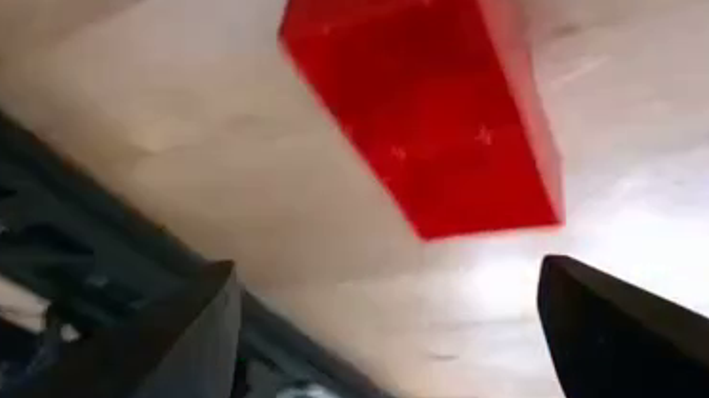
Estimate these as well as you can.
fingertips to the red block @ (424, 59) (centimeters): 4
